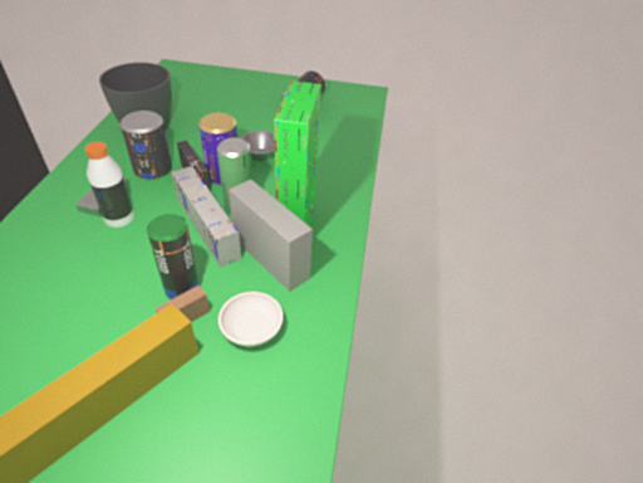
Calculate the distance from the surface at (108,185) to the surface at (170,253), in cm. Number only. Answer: 21.2
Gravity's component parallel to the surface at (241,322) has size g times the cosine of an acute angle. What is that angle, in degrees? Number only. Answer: 89
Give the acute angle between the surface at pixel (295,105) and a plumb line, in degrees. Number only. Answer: 90
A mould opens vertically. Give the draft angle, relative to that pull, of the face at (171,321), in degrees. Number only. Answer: 90
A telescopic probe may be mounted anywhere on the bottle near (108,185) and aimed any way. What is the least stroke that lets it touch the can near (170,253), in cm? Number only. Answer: 16.1
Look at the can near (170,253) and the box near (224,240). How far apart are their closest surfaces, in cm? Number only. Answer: 4.2
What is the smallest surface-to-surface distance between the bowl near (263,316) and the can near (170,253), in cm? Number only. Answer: 5.9
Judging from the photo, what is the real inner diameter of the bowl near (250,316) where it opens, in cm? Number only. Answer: 8.2
